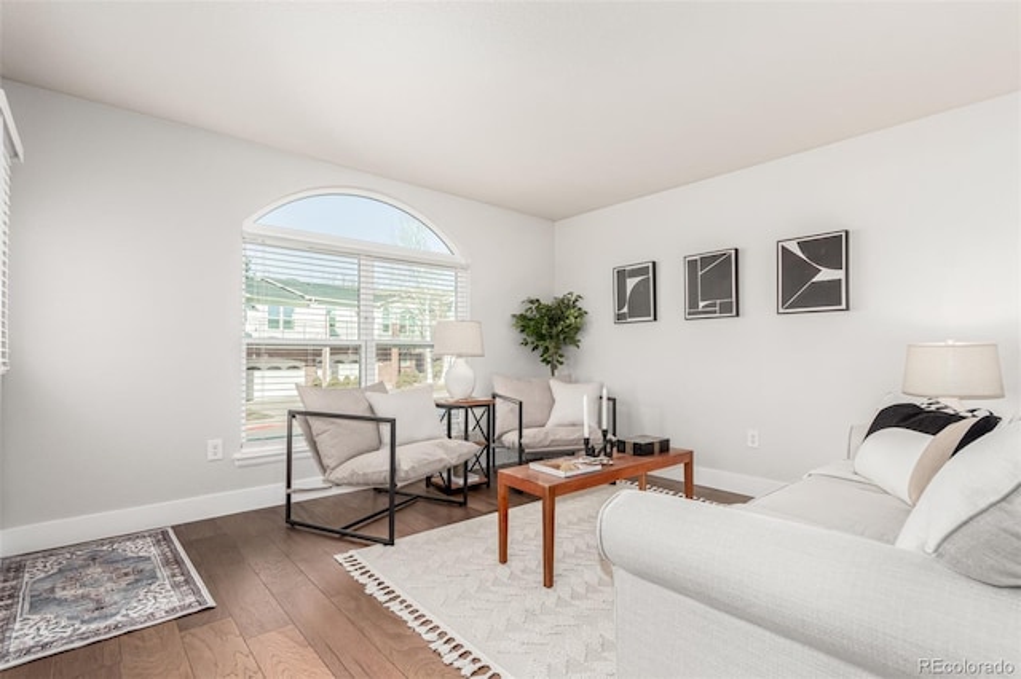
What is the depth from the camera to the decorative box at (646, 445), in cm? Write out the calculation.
Edges: (615, 445), (670, 446)
True size across the view ≈ 32.1 cm
Apparent size = sqrt((670 - 615)^2 + (446 - 445)^2) = 55 px
Focal length ≈ 520 px
Depth = focal length * true size / apparent size = 520 * 32.1 / 55 = 303.5 cm
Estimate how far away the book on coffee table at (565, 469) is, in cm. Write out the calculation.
Edges: (529, 464), (602, 468)
True size across the view ≈ 36.6 cm
Apparent size = sqrt((602 - 529)^2 + (468 - 464)^2) = 73 px
Depth = focal length * true size / apparent size = 520 * 36.6 / 73 = 260.7 cm
